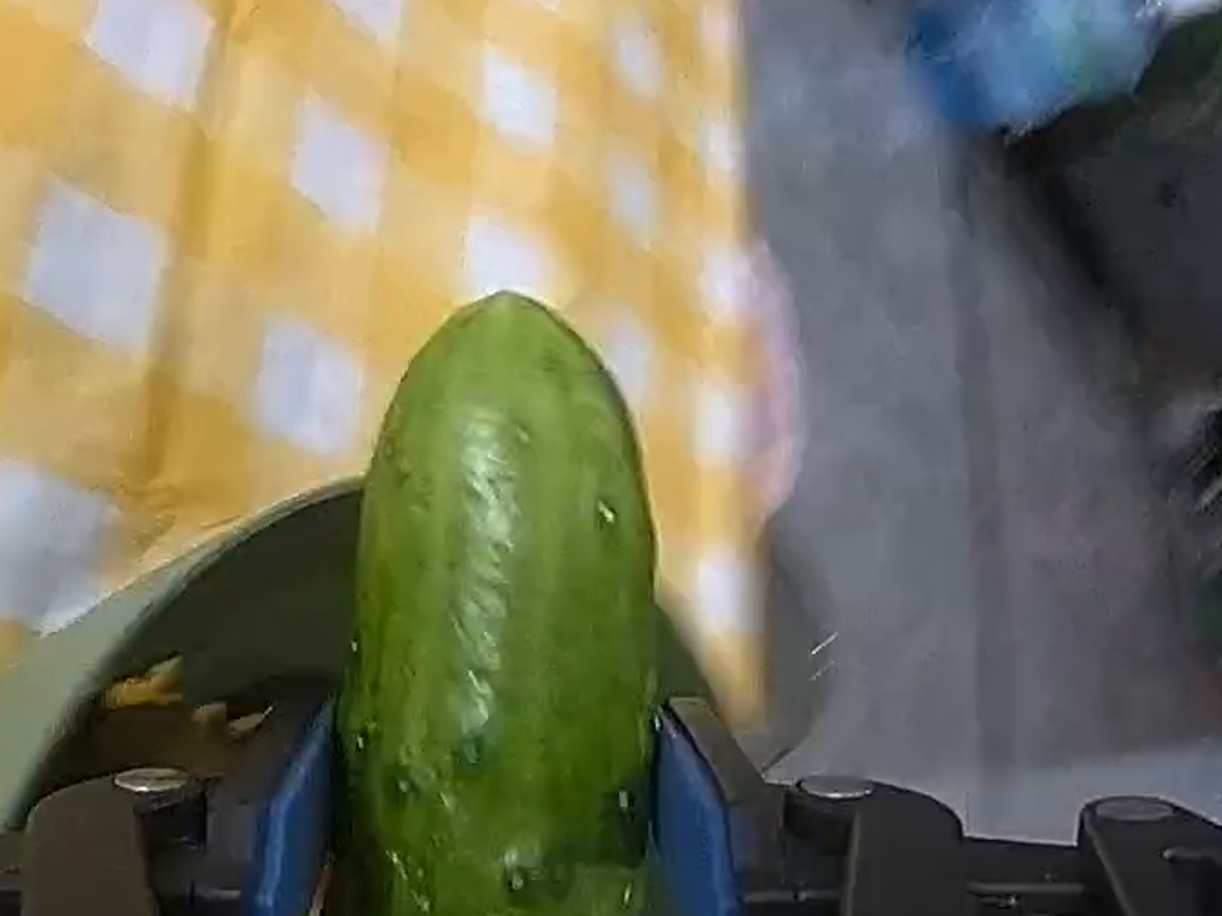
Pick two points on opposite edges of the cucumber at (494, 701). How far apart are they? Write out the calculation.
Actual span ~ 2.9 cm
Endpoints: (344, 689), (649, 715)
Apparent span = sqrt((649 - 344)**2 + (715 - 689)**2) = 306 px
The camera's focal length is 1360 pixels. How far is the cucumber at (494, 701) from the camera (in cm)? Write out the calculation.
Depth = focal length * actual span / apparent span = 1360 * 2.9 / 306 = 12.9 cm
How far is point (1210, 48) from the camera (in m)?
2.296
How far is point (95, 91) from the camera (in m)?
0.245
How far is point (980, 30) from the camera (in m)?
2.215
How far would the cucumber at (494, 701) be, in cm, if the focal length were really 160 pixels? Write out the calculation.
Depth = focal length * actual span / apparent span = 160 * 2.9 / 306 = 1.5 cm
